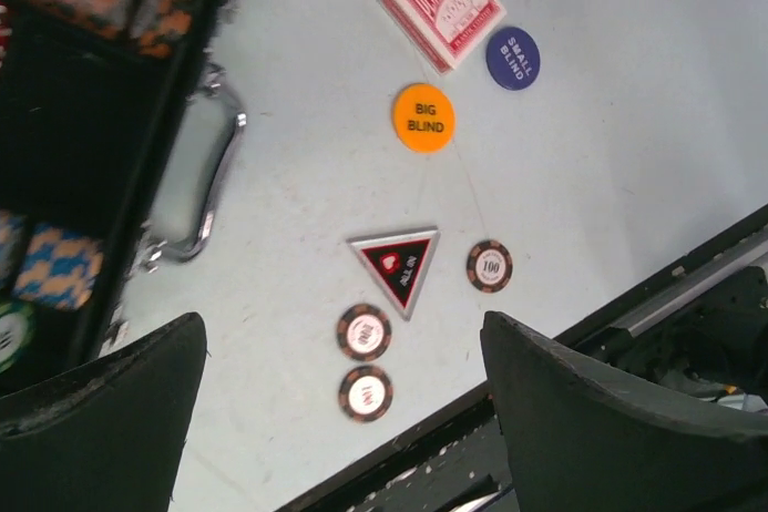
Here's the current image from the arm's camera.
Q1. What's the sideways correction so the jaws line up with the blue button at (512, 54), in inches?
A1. right by 5.1 in

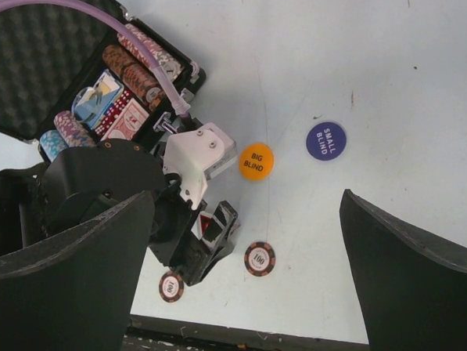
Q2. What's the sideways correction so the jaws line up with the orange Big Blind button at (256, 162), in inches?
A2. right by 0.5 in

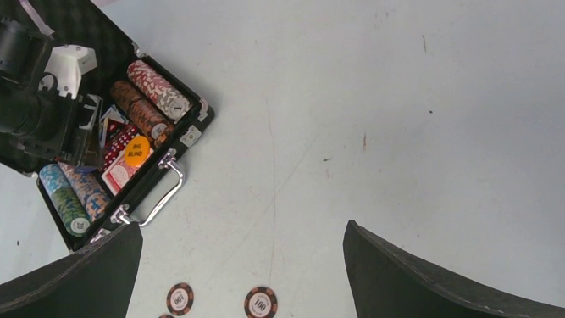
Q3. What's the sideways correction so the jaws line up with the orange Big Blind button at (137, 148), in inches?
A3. left by 6.3 in

